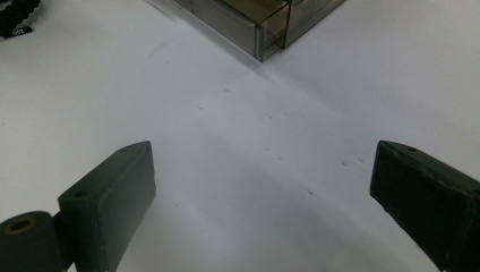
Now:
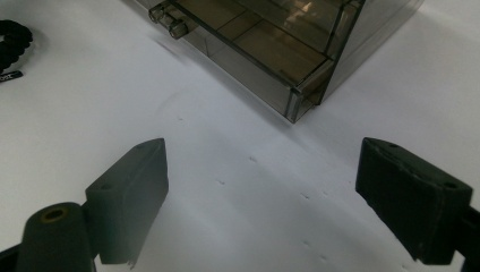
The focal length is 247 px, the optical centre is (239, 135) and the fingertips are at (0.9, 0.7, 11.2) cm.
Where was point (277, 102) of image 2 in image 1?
[247, 43]
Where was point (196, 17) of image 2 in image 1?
out of view
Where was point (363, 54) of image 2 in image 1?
[323, 6]
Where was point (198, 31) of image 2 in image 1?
out of view
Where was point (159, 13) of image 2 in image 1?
out of view
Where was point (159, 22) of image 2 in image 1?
out of view
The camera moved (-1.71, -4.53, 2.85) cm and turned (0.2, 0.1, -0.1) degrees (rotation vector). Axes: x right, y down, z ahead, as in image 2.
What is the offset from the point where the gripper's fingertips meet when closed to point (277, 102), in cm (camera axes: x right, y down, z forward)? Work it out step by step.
Same point in image 1: (247, 43)
Lens distortion: small
Without the rotation = (247, 43) rotated by (-0.2, -0.1, 0.1) degrees = (247, 44)
Parallax in y = 44 - 102 = -58 px
Pixels from centre = 44 - 135 = -91 px
Depth = (focal length * move down - pixels from centre * move ahead) / parallax = (247 * (-4.53) - (-91) * 2.85) / (-58) = (-1118.91 - (-259.35)) / (-58) = -859.56 / (-58) = 14.8 cm
Right of the camera = (x - centre x) * depth / focal length = (277 - 239) * 14.8 / 247 = 2.3 cm
Down from the camera = (y - centre y) * depth / focal length = (102 - 135) * 14.8 / 247 = -2.0 cm
From the fingertips = (right, down, depth) - fingertips = (2.3, -2.0, 14.8) - (0.9, 0.7, 11.2) = (1.4, -2.7, 3.6) cm
Between the fingers? no
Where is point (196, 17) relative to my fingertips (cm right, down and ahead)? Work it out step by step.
Same point in image 1: out of view, so can't triangulate
Depth: about 16.2 cm
Right of the camera = (x - centre x) * depth / focal length = (196 - 239) * 16.2 / 247 = -2.8 cm
Down from the camera = (y - centre y) * depth / focal length = (17 - 135) * 16.2 / 247 = -7.7 cm
From the fingertips = (right, down, depth) - fingertips = (-2.8, -7.7, 16.2) - (0.9, 0.7, 11.2) = (-3.7, -8.4, 5.0) cm
Between the fingers? no
